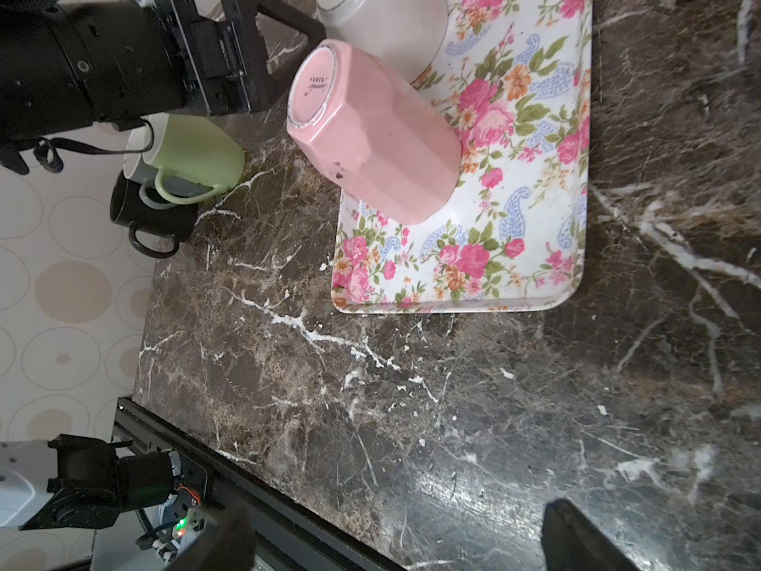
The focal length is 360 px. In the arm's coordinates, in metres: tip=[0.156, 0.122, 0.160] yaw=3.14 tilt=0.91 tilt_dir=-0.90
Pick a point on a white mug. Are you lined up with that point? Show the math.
White mug: pixel (398, 30)
Where the gripper would land if lowered vertically: (557, 449)
Gap right in the picture ≈ -0.081 m
Gap up in the picture ≈ 0.294 m
Picture right, in the arm's axes = (cos(yaw), sin(yaw)) = (cos(3.14), sin(3.14)) = (-1.000, 0.002)
Picture up, in the arm's axes = (-sin(yaw), cos(yaw)) = (-0.002, -1.000)
Move = gap right × picture right + gap up × picture up = -0.081 × (-1.000, 0.002) + 0.294 × (-0.002, -1.000) = (0.080, -0.294) m
New position = tip + move = (0.156, 0.122) + (0.080, -0.294) = (0.236, -0.172) m
Distance to move = √(0.080² + (-0.294)²) = 0.305 m
Lined up (within 0.02 m)? 0.305 ≥ 0.02, so no
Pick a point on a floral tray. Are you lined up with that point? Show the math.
Floral tray: pixel (494, 254)
Where the gripper would land if lowered vertically: (557, 449)
Gap right in the picture ≈ -0.030 m
Gap up in the picture ≈ 0.120 m
Picture right, in the arm's axes = (cos(yaw), sin(yaw)) = (cos(3.14), sin(3.14)) = (-1.000, 0.002)
Picture up, in the arm's axes = (-sin(yaw), cos(yaw)) = (-0.002, -1.000)
Move = gap right × picture right + gap up × picture up = -0.030 × (-1.000, 0.002) + 0.120 × (-0.002, -1.000) = (0.030, -0.120) m
New position = tip + move = (0.156, 0.122) + (0.030, -0.120) = (0.186, 0.002) m
Distance to move = √(0.030² + (-0.120)²) = 0.124 m
Lined up (within 0.02 m)? 0.124 ≥ 0.02, so no
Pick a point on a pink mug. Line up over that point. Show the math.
Pink mug: pixel (373, 136)
Where the gripper would land if lowered vertically: (557, 449)
Gap right in the picture ≈ -0.072 m
Gap up in the picture ≈ 0.179 m
Picture right, in the arm's axes = (cos(yaw), sin(yaw)) = (cos(3.14), sin(3.14)) = (-1.000, 0.002)
Picture up, in the arm's axes = (-sin(yaw), cos(yaw)) = (-0.002, -1.000)
Move = gap right × picture right + gap up × picture up = -0.072 × (-1.000, 0.002) + 0.179 × (-0.002, -1.000) = (0.072, -0.179) m
New position = tip + move = (0.156, 0.122) + (0.072, -0.179) = (0.228, -0.057) m
Distance to move = √(0.072² + (-0.179)²) = 0.193 m
Already lined up (within 0.02 m)? 0.193 ≥ 0.02, so no
